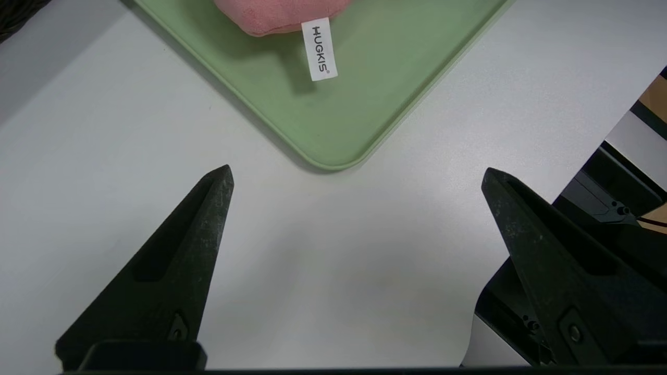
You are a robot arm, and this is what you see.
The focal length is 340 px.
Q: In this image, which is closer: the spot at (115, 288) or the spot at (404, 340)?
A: the spot at (115, 288)
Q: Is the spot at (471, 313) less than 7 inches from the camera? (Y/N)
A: N
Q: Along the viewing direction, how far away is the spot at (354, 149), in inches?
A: about 10.8 inches
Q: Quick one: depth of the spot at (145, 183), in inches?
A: about 10.4 inches
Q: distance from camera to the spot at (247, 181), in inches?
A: about 10.6 inches
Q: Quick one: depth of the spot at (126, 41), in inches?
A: about 10.8 inches
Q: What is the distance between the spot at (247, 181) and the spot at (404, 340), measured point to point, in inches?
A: about 6.9 inches
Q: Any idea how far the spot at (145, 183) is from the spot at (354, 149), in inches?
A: about 6.6 inches
